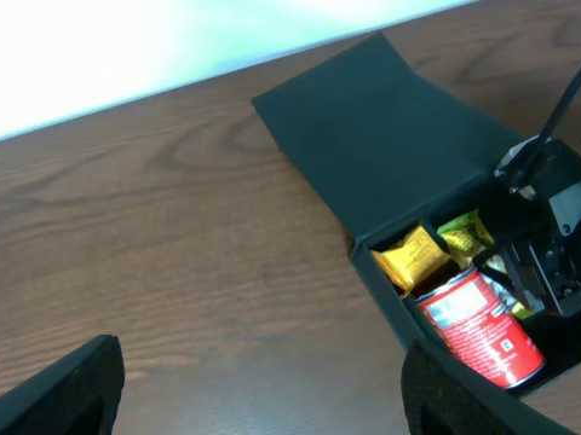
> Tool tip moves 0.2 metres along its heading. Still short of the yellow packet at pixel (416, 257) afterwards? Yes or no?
Yes
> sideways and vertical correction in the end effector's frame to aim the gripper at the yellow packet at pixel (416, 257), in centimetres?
Right: 16.6 centimetres, down: 14.8 centimetres
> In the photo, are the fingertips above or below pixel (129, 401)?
Above
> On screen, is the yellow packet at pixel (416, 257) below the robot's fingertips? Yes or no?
No
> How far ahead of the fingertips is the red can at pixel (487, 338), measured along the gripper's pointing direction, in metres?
0.197 metres
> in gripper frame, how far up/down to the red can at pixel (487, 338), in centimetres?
Down: 18.0 centimetres
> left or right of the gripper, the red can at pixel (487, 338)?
Right
